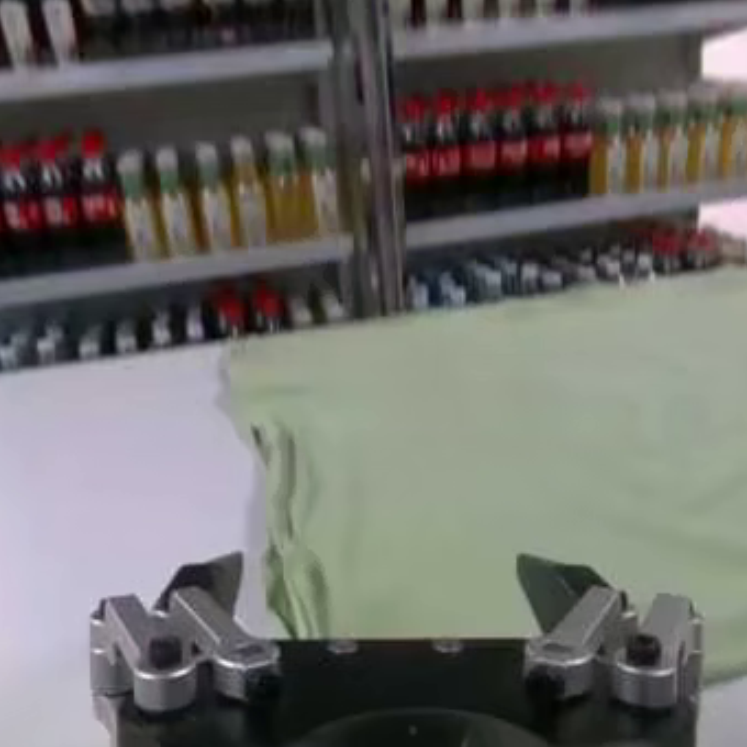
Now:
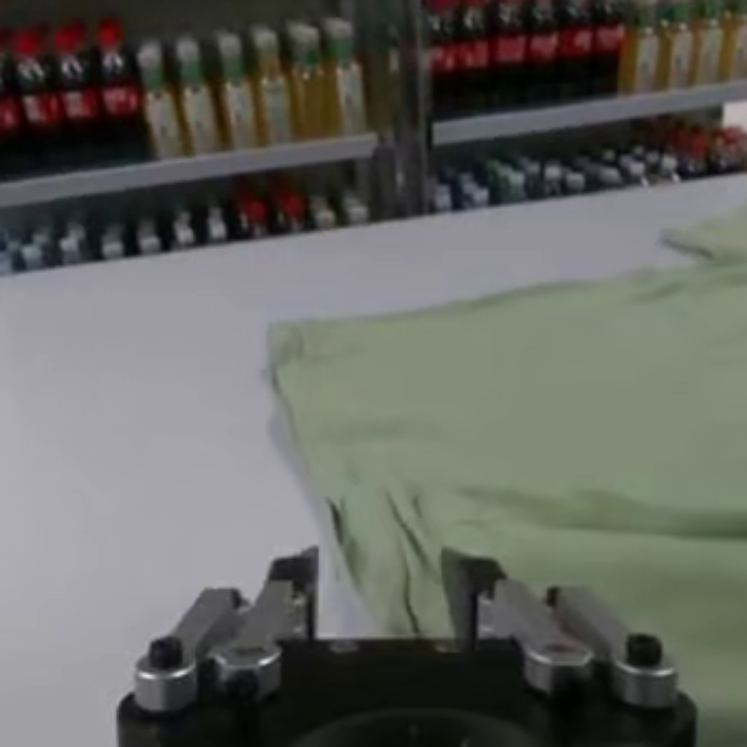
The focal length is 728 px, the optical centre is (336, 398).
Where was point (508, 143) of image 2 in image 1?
[483, 245]
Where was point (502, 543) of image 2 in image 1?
hidden
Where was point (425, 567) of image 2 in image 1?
hidden
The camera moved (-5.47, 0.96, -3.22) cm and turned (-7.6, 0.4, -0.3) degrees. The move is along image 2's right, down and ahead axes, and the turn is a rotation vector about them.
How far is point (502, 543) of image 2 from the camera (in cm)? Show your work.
In image 1: hidden, so can't triangulate
Depth ≈ 29.5 cm
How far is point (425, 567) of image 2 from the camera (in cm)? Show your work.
In image 1: hidden, so can't triangulate
Depth ≈ 28.9 cm
